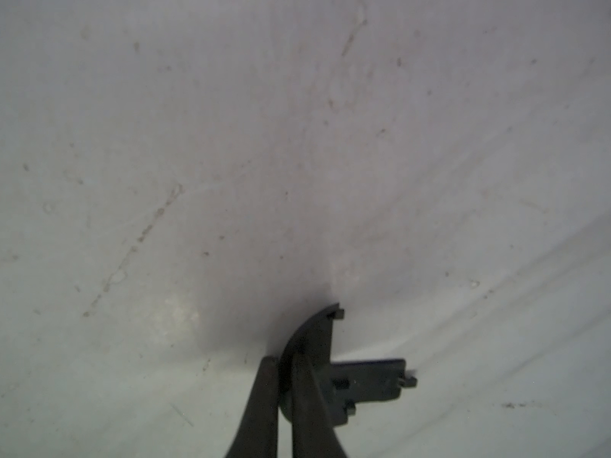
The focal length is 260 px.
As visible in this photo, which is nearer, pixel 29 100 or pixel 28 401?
pixel 29 100

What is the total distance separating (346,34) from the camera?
0.068 metres

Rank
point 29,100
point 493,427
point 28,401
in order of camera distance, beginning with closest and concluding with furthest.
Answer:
point 29,100, point 28,401, point 493,427

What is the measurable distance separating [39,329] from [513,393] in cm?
19.1

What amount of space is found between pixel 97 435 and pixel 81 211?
8.8cm

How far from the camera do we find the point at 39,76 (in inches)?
2.29

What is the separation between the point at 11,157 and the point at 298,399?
0.101 metres

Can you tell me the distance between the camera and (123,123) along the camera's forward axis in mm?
65

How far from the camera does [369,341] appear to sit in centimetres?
10.3

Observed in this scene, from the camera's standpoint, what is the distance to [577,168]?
9.3cm

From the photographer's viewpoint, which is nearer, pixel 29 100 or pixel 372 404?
pixel 29 100

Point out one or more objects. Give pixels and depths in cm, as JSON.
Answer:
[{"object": "curved cover", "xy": [320, 344], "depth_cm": 9.7}, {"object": "table", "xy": [119, 158], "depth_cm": 6.7}]

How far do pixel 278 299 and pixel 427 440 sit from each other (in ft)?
0.337

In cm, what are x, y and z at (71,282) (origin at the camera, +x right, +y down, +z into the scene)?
(-7.5, 1.6, 7.6)

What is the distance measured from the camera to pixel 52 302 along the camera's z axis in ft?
0.253

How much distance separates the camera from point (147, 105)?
0.065m

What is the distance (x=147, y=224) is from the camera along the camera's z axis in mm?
75

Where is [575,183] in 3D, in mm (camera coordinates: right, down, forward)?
(90, -14, 95)
